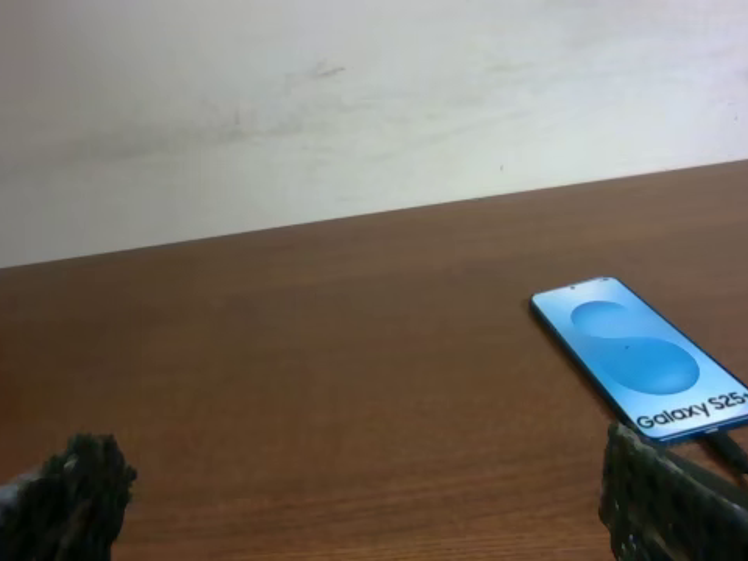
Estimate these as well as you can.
Question: What lateral offset separates the phone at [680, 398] from the gripper's fingertips?
Answer: Right by 18.5 cm.

Question: How far is the phone in front of your fingers, counting only the gripper's forward direction?
Answer: 16.6 cm.

